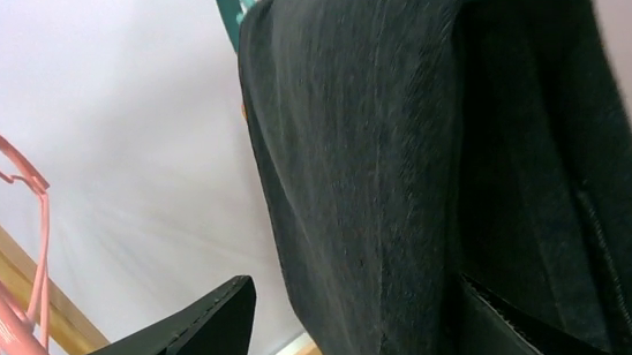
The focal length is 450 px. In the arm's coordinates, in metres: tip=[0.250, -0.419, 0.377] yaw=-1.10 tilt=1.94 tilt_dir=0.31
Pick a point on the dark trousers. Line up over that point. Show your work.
Dark trousers: pixel (363, 123)
Going straight down, the gripper lands at: (349, 285)
Offset right in the image: about 0.024 m
Offset up in the image: about -0.001 m
Image right, in the arm's axes = (cos(yaw), sin(yaw)) = (cos(-1.10), sin(-1.10)) = (0.454, -0.891)
Image up, in the arm's axes = (-sin(yaw), cos(yaw)) = (0.891, 0.454)
Move = offset right * image right + offset up * image up = 0.024 * (0.454, -0.891) + (-0.001) * (0.891, 0.454) = (0.010, -0.022) m
Target = tip + move = (0.250, -0.419) + (0.010, -0.022) = (0.260, -0.441) m
Distance to move = sqrt(0.010^2 + (-0.022)^2) = 0.024 m
Lined up before moving (within 0.02 m)? 0.024 >= 0.02, so no
